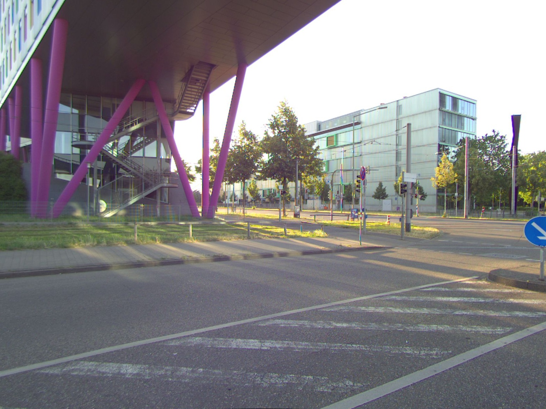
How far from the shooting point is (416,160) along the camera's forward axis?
257 ft

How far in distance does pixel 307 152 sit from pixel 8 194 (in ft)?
94.6

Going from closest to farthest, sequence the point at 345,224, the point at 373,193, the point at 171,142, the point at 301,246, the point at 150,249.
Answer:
1. the point at 150,249
2. the point at 301,246
3. the point at 345,224
4. the point at 171,142
5. the point at 373,193

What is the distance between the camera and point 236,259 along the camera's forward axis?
9.94m

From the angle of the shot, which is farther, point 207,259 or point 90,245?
point 90,245

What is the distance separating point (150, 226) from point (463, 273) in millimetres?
16173

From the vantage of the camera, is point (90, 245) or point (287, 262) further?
point (90, 245)

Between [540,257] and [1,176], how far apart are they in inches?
1472

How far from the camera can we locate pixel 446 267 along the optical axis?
8.72m

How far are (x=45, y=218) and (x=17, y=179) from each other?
36.2 feet

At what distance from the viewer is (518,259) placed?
10153 mm

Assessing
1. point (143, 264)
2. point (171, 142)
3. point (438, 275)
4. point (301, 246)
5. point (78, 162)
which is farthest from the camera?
point (171, 142)

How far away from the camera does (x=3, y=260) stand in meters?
8.17

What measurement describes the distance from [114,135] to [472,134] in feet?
227

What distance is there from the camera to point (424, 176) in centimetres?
7673

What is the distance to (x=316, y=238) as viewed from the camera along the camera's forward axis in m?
15.0

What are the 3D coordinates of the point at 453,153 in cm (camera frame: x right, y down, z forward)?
(3907, -1065, 7380)

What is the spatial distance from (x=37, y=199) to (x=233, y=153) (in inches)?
1098

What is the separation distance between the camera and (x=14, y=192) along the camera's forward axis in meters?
28.5

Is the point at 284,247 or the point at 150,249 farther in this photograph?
the point at 284,247

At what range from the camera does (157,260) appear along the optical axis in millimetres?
9025

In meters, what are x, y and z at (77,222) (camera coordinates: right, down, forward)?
(-12.12, 1.06, 20.53)

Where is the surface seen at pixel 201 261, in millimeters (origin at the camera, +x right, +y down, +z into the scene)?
(-2018, 1554, 9407)
